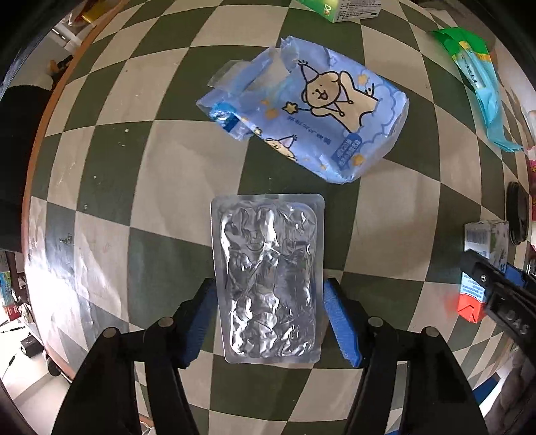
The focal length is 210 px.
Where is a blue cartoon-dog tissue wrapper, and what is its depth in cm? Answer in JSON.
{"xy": [311, 113], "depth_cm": 9.3}
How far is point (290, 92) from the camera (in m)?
0.092
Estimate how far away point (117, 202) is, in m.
0.119
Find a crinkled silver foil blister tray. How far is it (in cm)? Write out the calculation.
Position in the image: (269, 277)
Edges: (216, 282), (322, 279)
Span in pixels = sqrt((322 - 216)^2 + (282 - 279)^2) = 106 px
Physical span ≈ 6.2 cm
Depth = focal length * physical span / span in pixels = 210 * 6.2 / 106 = 12.3 cm
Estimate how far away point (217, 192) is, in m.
0.117
